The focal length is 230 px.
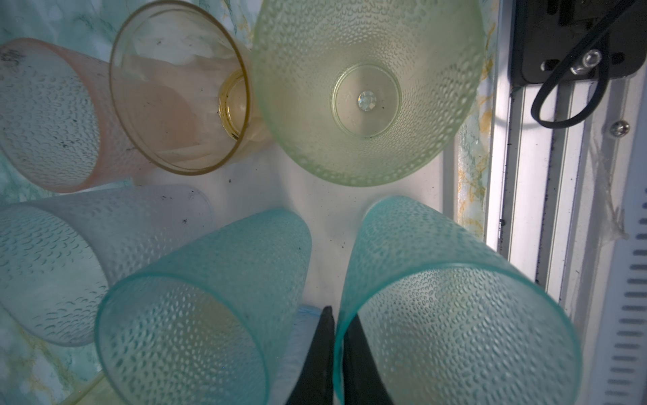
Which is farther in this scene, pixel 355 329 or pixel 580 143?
pixel 580 143

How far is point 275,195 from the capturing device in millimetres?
195

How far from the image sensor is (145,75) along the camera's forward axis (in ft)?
0.396

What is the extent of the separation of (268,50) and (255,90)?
14mm

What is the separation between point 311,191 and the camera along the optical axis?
0.190 metres

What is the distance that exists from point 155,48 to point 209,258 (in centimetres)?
10.7

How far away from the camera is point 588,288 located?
0.577 ft

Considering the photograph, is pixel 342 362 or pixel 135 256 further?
pixel 135 256

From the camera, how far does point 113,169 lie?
0.127 meters

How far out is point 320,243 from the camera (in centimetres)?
19.8

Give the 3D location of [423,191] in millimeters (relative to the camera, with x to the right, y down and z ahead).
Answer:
(66, 3, 177)

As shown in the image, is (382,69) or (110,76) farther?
(382,69)

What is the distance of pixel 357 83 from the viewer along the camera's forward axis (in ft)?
0.545

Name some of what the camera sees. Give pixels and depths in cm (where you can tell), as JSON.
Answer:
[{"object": "tray", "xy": [325, 217], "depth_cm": 19.3}, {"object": "pale green glass", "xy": [367, 91]}, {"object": "teal glass", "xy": [455, 316]}]

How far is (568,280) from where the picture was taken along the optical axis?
0.177m

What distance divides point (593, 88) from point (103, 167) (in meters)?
0.295

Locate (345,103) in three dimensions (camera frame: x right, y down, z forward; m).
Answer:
(0.006, -0.059, 0.170)

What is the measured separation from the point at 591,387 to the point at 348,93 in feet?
1.000
